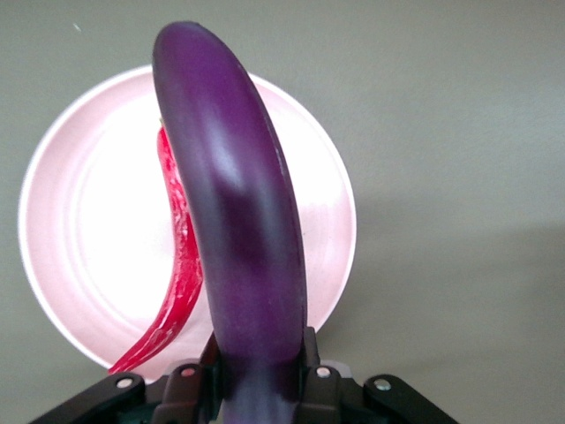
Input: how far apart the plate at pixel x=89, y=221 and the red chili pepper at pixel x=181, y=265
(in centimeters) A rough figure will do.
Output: 8 cm
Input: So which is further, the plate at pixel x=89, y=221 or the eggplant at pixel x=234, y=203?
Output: the plate
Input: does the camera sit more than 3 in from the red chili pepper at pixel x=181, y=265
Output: yes
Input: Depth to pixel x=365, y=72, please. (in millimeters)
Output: 231 mm
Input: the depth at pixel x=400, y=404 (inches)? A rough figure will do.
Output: 4 in
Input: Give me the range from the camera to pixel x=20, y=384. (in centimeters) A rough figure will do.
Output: 23 cm
